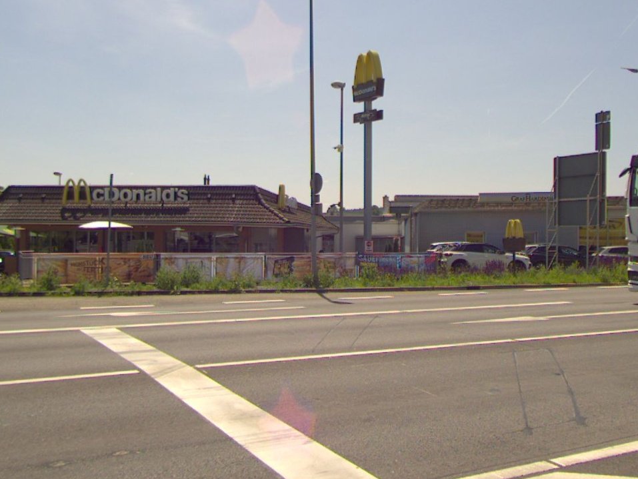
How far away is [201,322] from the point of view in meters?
11.2

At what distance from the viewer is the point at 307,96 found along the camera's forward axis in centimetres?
1915

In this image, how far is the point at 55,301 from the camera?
654 inches

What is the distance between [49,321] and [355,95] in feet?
118

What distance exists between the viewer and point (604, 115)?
22.4 metres

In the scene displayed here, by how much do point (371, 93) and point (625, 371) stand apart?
37986mm

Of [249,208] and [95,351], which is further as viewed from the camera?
[249,208]

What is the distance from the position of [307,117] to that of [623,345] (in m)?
12.1

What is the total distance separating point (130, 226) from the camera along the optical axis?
30.0m

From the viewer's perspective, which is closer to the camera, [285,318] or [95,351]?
[95,351]

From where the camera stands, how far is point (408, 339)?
9093mm

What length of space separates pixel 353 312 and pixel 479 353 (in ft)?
17.0

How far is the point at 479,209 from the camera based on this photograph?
40.5 metres

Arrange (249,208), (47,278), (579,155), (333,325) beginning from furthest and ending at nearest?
(249,208) → (579,155) → (47,278) → (333,325)

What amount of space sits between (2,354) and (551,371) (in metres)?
6.41

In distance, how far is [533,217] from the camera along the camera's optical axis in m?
40.6

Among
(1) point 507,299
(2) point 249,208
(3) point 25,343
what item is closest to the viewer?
(3) point 25,343

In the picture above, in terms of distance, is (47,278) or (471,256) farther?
(471,256)

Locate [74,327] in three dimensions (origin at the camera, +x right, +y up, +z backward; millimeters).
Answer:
(-4030, -1384, -10735)

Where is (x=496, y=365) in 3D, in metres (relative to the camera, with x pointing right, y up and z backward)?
(2.03, -1.39, -7.60)

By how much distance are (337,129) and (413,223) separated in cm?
1535

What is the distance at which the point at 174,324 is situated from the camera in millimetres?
10989

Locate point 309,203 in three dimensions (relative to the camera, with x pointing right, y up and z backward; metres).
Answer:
(-0.29, 1.01, -19.06)
